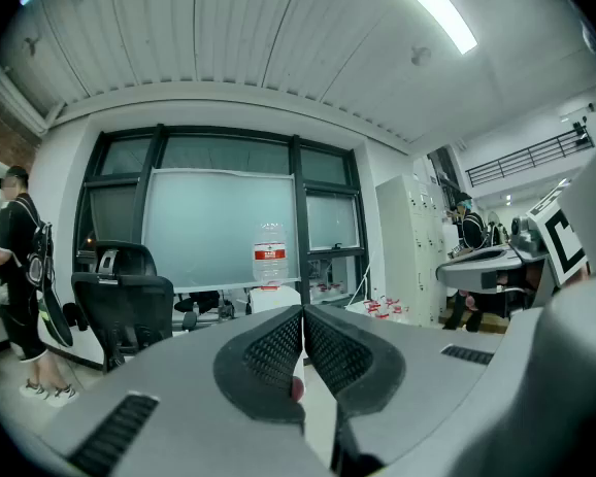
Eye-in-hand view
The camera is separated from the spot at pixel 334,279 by 217.0 centimetres.
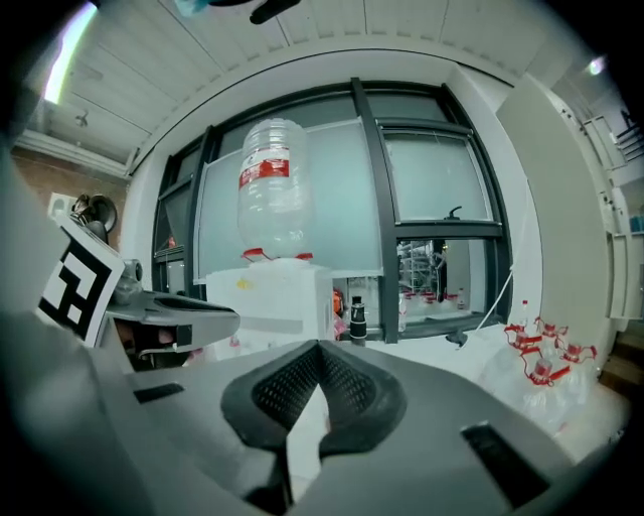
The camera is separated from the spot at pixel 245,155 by 37.1 centimetres.
